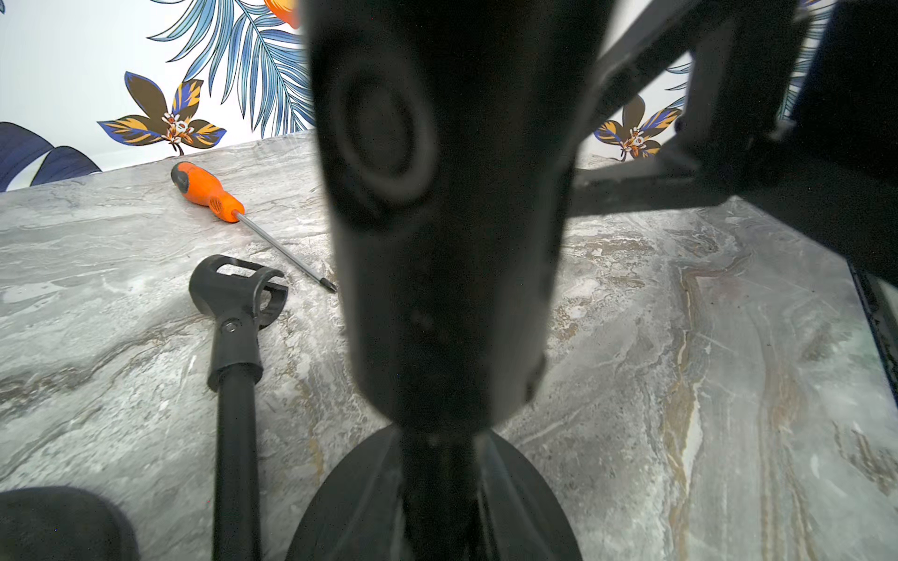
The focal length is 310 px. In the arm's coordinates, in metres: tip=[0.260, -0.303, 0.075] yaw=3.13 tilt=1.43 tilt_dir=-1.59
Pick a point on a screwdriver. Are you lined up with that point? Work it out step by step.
Screwdriver: pixel (201, 188)
Going straight down, the gripper lands at: (433, 530)
Offset right in the image ≈ -0.231 m
Offset up in the image ≈ 0.237 m
Image right, in the arm's axes = (cos(yaw), sin(yaw)) = (cos(3.13), sin(3.13)) = (-1.000, 0.012)
Image up, in the arm's axes = (-sin(yaw), cos(yaw)) = (-0.012, -1.000)
Move = offset right · image right + offset up · image up = -0.231 · (-1.000, 0.012) + 0.237 · (-0.012, -1.000) = (0.228, -0.240) m
Goal = tip + move = (0.260, -0.303) + (0.228, -0.240) = (0.488, -0.543) m
Distance to move = √(0.228² + (-0.240)²) = 0.331 m
Lined up (within 0.02 m)? 0.331 ≥ 0.02, so no
